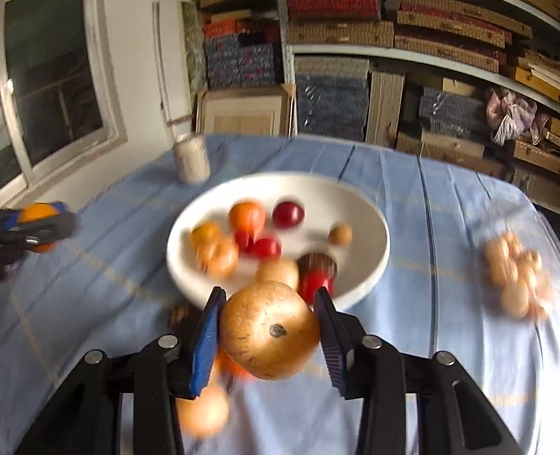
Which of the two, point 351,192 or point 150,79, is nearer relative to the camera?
point 351,192

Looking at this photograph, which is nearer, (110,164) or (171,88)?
(110,164)

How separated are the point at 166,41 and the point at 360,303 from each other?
1.661 metres

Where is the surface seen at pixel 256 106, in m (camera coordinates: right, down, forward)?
(-0.125, -0.678, 1.299)

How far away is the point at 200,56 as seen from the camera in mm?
1364

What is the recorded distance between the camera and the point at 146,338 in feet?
0.704

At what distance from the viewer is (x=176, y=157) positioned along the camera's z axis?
43.9 cm

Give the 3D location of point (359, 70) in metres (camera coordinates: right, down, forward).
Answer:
(0.407, -0.790, 1.060)

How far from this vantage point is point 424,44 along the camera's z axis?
0.793 m

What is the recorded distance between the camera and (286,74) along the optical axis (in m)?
1.219

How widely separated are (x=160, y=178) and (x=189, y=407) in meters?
0.493

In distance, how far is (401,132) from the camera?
116.6 cm

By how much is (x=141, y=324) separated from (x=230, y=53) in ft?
5.376

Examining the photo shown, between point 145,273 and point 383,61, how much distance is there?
138.4 centimetres

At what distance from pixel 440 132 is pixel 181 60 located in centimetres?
154.2

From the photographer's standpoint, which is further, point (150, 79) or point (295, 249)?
point (150, 79)

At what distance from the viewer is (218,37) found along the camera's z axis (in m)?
1.272

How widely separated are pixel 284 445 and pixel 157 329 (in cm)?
16.6

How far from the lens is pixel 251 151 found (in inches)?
23.76

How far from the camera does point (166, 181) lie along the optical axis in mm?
500

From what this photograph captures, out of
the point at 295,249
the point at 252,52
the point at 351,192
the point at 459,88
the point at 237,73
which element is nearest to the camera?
the point at 295,249

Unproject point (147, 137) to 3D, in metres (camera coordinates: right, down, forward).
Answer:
(-0.781, -0.537, 1.295)

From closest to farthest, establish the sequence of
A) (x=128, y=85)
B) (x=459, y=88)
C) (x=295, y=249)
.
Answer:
(x=295, y=249) → (x=459, y=88) → (x=128, y=85)
